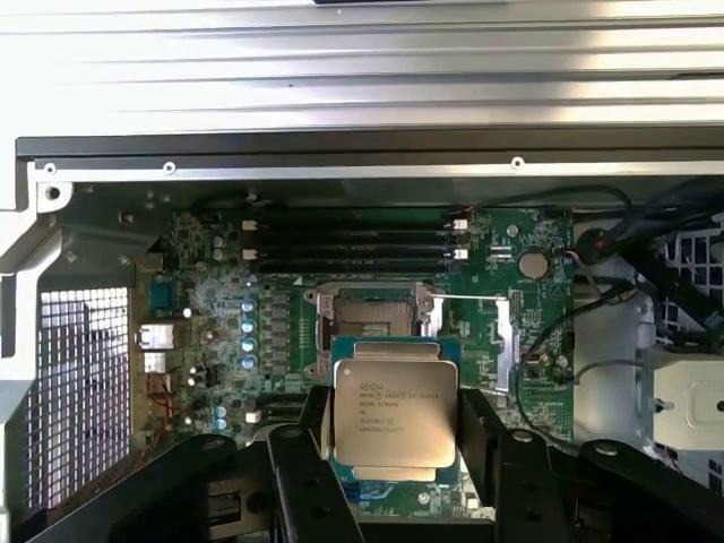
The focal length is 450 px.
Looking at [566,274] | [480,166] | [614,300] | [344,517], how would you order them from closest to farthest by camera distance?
1. [344,517]
2. [480,166]
3. [614,300]
4. [566,274]

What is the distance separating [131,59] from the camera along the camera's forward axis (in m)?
0.35

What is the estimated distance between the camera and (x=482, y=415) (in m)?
0.12

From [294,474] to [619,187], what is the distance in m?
0.22

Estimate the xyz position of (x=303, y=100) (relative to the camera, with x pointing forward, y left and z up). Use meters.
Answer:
(0.346, 0.045, 0.138)

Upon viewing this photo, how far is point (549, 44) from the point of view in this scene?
0.34 metres

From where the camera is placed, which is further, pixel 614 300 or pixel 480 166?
pixel 614 300

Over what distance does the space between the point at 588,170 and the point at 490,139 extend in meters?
0.04

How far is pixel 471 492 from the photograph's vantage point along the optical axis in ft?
1.06

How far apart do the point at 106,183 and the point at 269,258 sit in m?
0.15

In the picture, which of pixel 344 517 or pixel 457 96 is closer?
pixel 344 517

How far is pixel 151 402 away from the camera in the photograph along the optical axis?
0.31 metres

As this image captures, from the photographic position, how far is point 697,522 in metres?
0.08

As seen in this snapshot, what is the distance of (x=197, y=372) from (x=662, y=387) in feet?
0.97

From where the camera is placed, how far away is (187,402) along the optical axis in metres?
0.33

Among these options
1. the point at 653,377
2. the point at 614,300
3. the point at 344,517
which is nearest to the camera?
the point at 344,517

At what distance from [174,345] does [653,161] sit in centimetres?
29.3

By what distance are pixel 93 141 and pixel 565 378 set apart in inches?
12.13

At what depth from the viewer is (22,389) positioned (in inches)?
7.58

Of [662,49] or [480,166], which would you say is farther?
[662,49]

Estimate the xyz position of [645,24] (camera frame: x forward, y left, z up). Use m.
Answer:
(0.335, -0.216, 0.192)

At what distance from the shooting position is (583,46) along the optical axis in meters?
0.34

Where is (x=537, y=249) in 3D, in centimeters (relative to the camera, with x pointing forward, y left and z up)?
(31.7, -12.6, 1.9)
